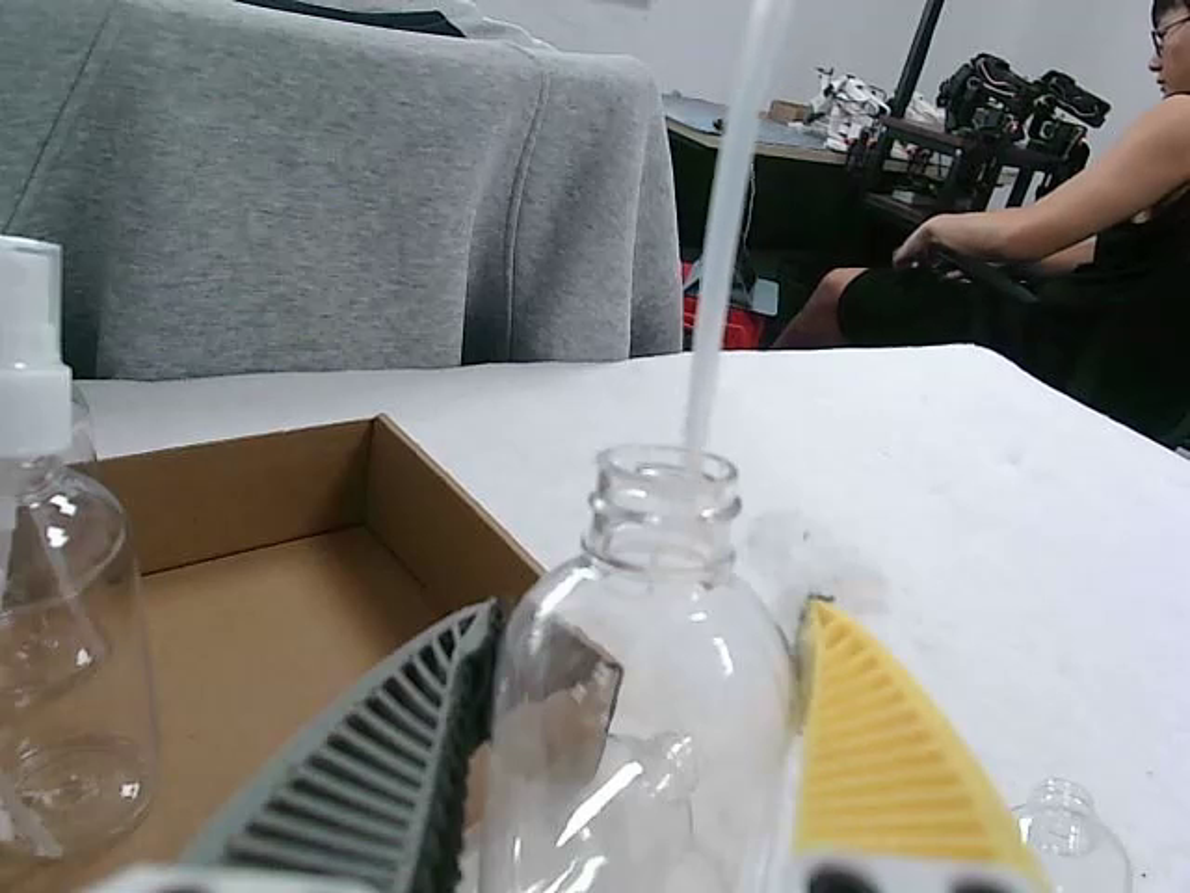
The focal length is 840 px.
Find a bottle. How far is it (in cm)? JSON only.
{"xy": [642, 715], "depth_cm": 10.3}
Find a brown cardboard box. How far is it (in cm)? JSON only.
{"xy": [300, 553], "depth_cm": 32.2}
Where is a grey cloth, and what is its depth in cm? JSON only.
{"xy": [274, 190], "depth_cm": 40.0}
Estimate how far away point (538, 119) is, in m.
0.467
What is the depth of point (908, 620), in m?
0.362
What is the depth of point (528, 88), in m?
0.450
